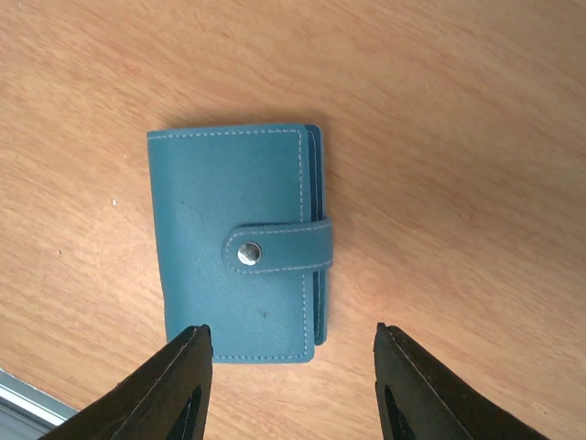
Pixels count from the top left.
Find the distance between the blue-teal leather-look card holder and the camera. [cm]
The blue-teal leather-look card holder sits about 15.1 centimetres away.
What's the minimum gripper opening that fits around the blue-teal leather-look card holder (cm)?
Around 7.8 centimetres across.
